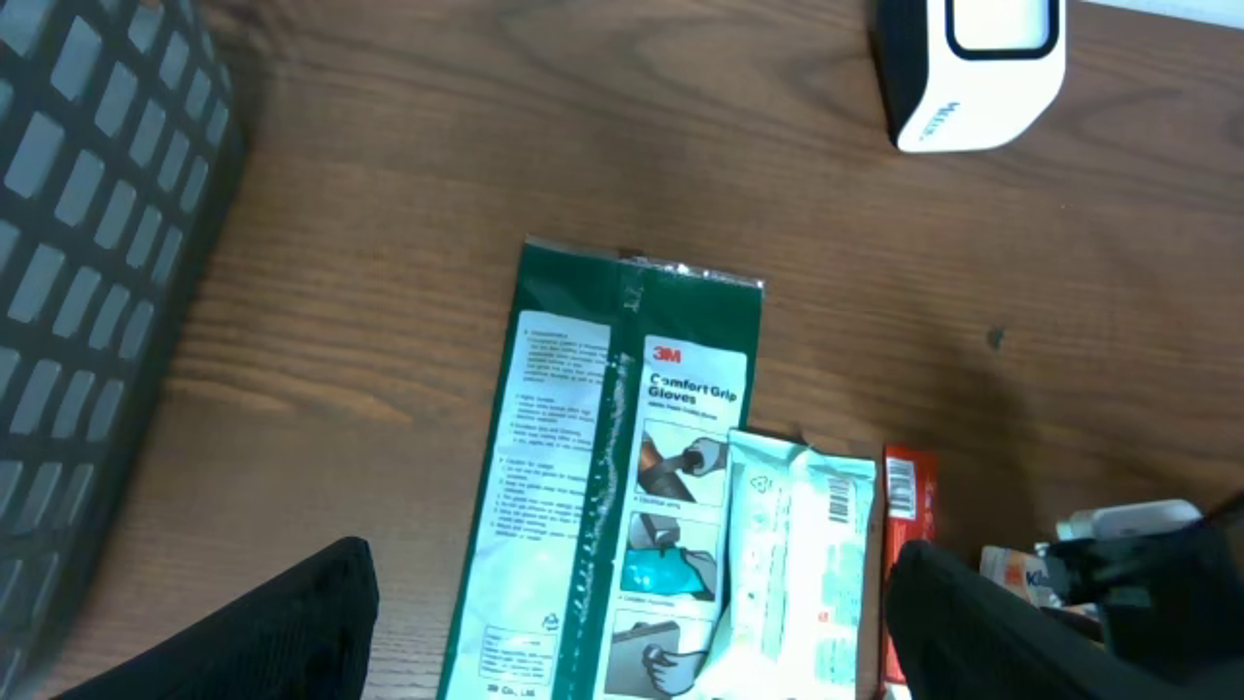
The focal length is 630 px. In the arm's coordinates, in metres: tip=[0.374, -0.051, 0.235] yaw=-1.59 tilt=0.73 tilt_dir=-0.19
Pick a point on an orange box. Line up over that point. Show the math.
Orange box: pixel (908, 465)
Going straight down, the gripper lands at: (555, 535)
Error right in the image ≈ 0.197 m
Error up in the image ≈ 0.038 m
Image right, in the arm's axes = (cos(yaw), sin(yaw)) = (cos(-1.59), sin(-1.59)) = (-0.019, -1.000)
Image up, in the arm's axes = (-sin(yaw), cos(yaw)) = (1.000, -0.019)
Move = error right × image right + error up × image up = 0.197 × (-0.019, -1.000) + 0.038 × (1.000, -0.019) = (0.034, -0.198) m
Goal = tip + move = (0.374, -0.051) + (0.034, -0.198) = (0.408, -0.249) m
Distance to move = √(0.034² + (-0.198)²) = 0.201 m
Lined up before moving (within 0.02 m)? 0.201 ≥ 0.02, so no
